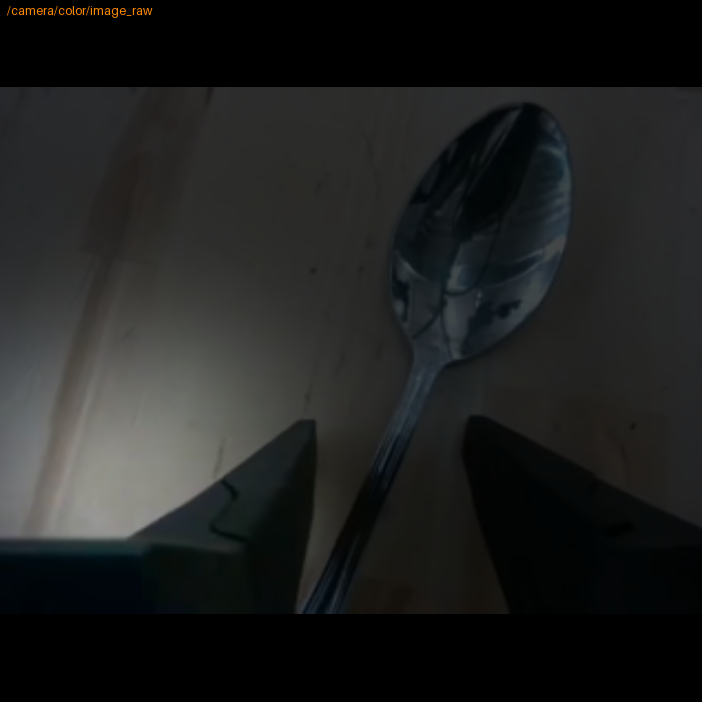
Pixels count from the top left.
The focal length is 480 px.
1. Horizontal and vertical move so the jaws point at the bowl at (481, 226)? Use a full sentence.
In the plane perpendicular to the gripper's axis, the tool must move to align with the bowl at (481, 226) by 0.019 m to the right and 0.046 m up.
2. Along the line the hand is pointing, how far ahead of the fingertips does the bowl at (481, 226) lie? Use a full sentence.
Along where the gripper points, the separation between its tips and the bowl at (481, 226) is 0.013 m.
